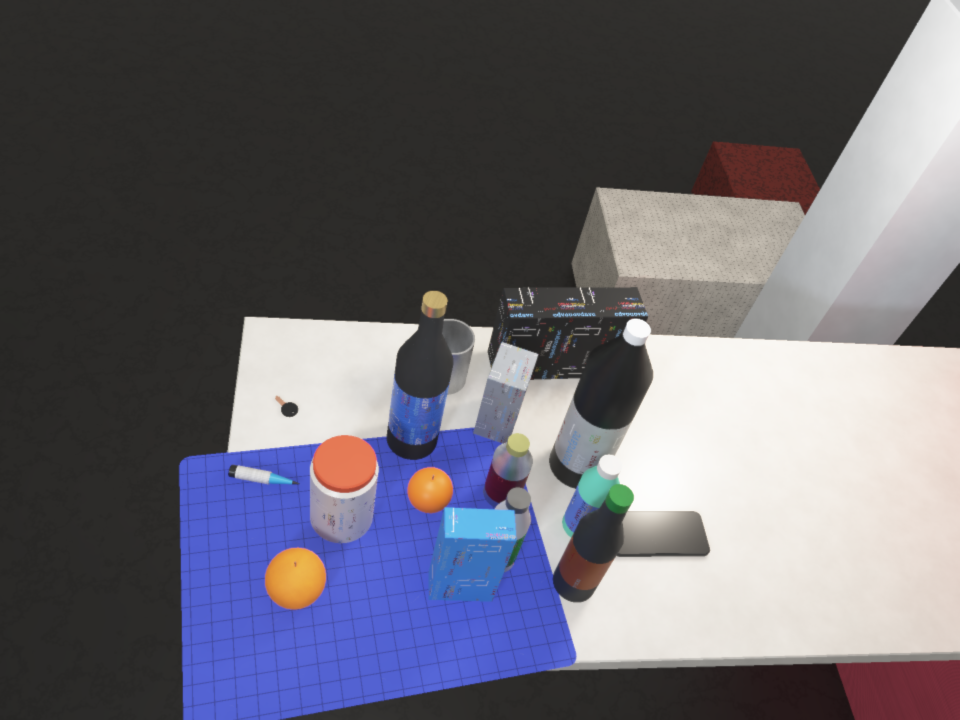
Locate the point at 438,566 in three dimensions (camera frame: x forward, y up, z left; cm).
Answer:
(103.5, -25.1, 5.1)

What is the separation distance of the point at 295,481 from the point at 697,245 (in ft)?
5.18

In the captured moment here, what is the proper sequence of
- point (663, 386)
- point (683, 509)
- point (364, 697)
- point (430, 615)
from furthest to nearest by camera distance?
point (663, 386), point (683, 509), point (430, 615), point (364, 697)

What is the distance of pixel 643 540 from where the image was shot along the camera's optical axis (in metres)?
1.21

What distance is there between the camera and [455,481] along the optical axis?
48.43 inches

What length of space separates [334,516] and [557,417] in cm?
41.2

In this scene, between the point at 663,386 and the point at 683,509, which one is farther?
the point at 663,386

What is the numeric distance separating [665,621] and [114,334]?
1734 mm

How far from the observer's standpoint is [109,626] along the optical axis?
70.89 inches

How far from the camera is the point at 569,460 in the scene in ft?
3.98

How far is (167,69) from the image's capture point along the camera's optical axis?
3.08m

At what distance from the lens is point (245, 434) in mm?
1226

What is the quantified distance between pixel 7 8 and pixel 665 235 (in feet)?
8.48

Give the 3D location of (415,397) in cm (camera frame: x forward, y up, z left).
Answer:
(112.7, -5.0, 8.6)

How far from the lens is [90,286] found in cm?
238.0

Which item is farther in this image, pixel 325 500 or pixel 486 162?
pixel 486 162

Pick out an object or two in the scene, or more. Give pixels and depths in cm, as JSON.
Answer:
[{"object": "bottle", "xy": [591, 491], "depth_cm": 111.4}]

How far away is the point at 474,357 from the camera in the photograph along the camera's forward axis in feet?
4.55
